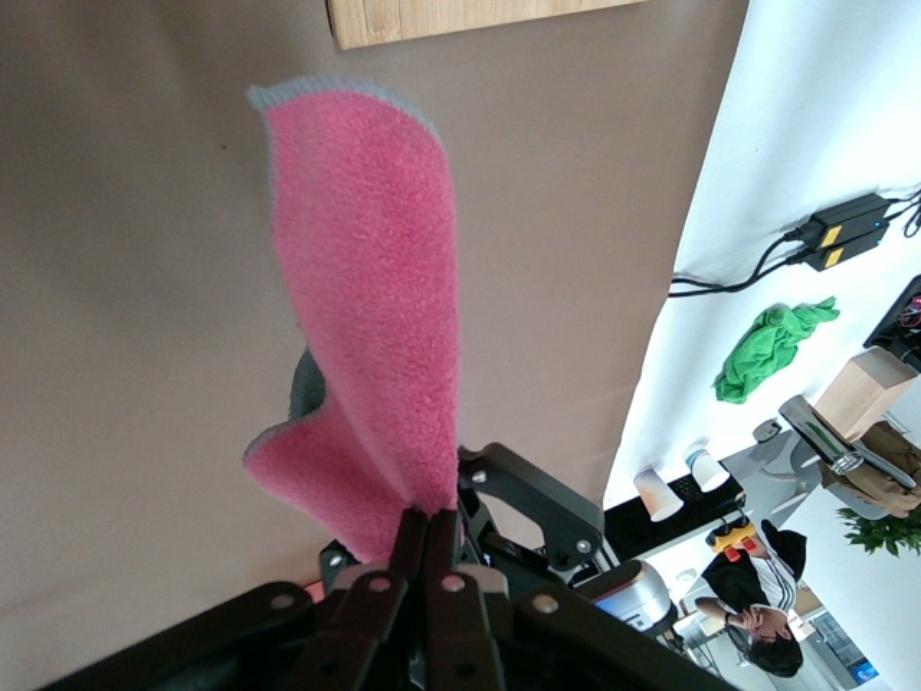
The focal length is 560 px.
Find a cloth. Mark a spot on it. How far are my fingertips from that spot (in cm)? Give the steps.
Where the fingertips would meet: at (430, 562), depth ~ 16.4 cm
Cloth: at (769, 349), depth ~ 92.2 cm
Ahead = object depth - fingertip depth = 92.2 - 16.4 = 75.8 cm
Right of the fingertips ~ 51.6 cm
Down from the fingertips ~ -6.6 cm
Total distance = sqrt(ahead**2 + right**2 + down**2) = sqrt(75.8**2 + 51.6**2 + (-6.6)**2) = 91.9 cm
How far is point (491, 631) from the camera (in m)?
0.10
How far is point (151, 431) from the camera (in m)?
0.53
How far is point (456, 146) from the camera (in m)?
0.45
